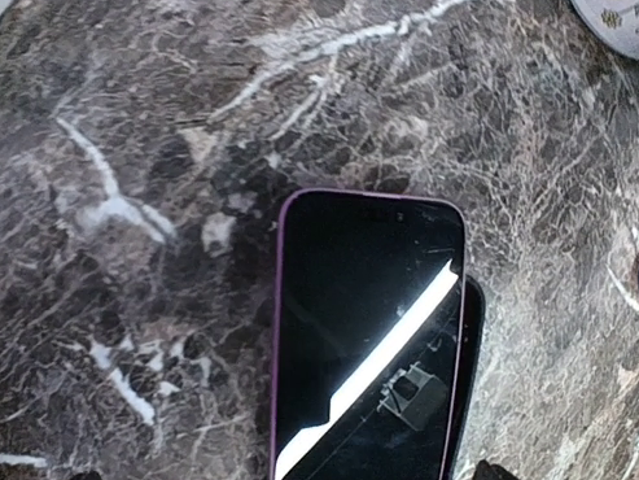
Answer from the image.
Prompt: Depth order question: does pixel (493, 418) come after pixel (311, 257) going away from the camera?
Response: Yes.

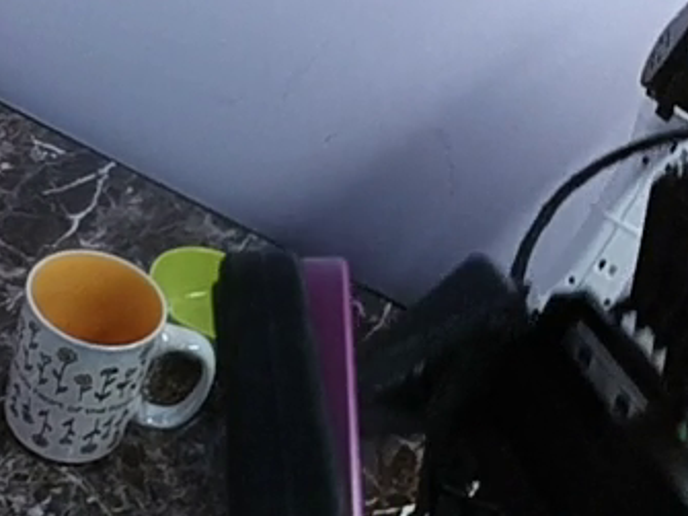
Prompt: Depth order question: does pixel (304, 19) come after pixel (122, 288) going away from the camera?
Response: Yes.

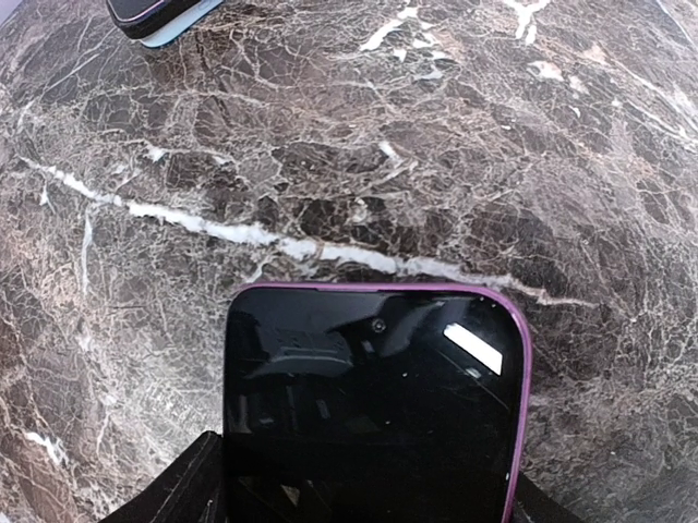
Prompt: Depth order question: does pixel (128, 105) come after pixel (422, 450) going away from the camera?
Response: Yes.

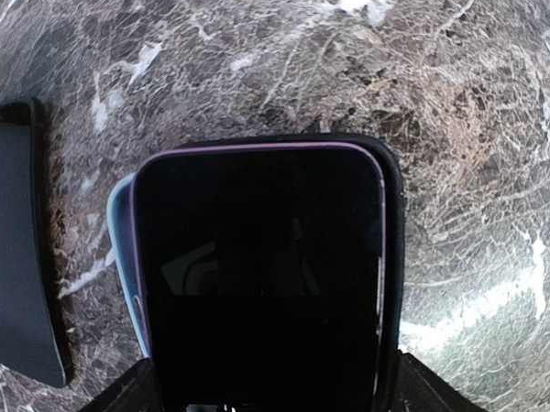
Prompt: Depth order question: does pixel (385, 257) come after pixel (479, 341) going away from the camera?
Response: No.

